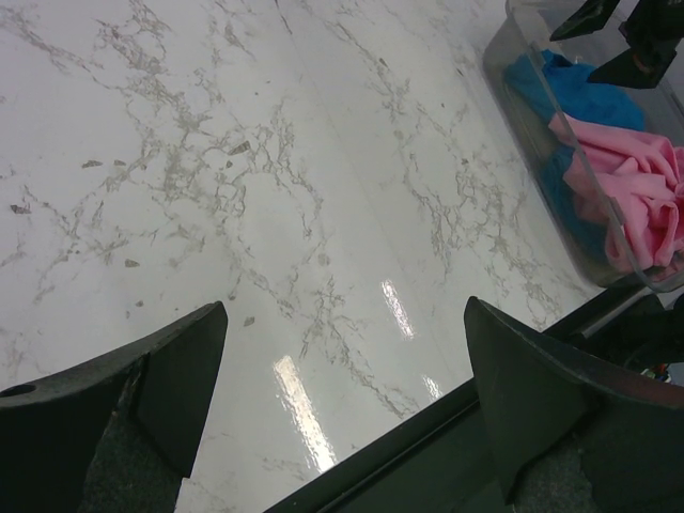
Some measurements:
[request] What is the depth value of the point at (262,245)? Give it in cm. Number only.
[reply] 38.3
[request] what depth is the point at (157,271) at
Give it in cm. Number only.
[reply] 33.8
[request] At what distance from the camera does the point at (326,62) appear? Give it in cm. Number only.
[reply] 48.6
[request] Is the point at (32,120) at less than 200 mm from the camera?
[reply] no
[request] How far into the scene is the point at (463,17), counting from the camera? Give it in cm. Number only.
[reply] 63.4
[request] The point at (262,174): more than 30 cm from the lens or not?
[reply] yes
